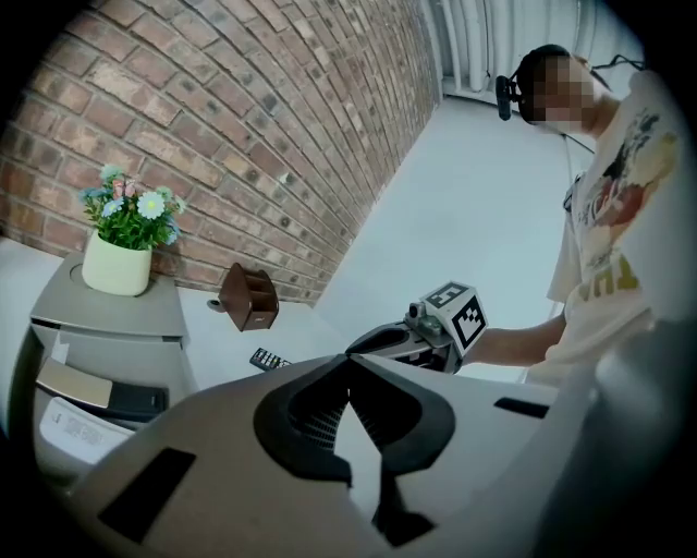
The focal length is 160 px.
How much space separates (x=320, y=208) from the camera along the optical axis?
23.67 inches

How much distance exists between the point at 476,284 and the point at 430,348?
26.00 inches

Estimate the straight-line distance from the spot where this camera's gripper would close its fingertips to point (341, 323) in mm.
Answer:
755

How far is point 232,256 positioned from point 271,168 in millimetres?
272

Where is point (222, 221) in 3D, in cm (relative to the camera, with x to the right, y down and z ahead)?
(-31.6, -14.1, 35.4)

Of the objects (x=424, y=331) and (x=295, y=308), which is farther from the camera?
(x=295, y=308)

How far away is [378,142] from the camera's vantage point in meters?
0.630

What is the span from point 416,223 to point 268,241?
2.269ft

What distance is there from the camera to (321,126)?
1.347 feet

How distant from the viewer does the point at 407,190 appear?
83.1cm

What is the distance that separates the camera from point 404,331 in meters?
0.227

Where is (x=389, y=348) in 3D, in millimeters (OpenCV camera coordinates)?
(55, 92, 198)

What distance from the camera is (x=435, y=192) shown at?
0.771 metres

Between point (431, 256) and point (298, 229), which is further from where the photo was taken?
point (431, 256)

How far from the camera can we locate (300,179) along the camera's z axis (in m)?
0.466

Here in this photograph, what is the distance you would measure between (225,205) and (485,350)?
24.07 inches

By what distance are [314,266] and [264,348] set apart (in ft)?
1.473

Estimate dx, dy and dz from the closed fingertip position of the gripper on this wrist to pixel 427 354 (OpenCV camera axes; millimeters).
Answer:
(100, 51, 85)

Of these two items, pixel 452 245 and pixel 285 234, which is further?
pixel 452 245

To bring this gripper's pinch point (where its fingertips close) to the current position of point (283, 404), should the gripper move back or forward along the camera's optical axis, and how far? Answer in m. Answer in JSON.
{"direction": "back", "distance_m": 0.063}

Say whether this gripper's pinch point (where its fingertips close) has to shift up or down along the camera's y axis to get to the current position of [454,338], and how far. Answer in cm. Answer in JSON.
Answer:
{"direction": "down", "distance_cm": 1.9}

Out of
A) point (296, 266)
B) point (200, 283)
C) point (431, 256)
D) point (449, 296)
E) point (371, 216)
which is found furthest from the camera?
point (371, 216)

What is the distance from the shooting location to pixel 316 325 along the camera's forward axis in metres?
0.671

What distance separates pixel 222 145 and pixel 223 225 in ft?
0.638

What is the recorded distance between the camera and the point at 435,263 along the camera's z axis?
720mm

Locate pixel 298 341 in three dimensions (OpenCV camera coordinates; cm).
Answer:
(-14.5, 20.0, 47.6)

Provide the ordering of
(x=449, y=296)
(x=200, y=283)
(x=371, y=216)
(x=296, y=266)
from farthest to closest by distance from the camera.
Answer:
(x=371, y=216), (x=296, y=266), (x=200, y=283), (x=449, y=296)
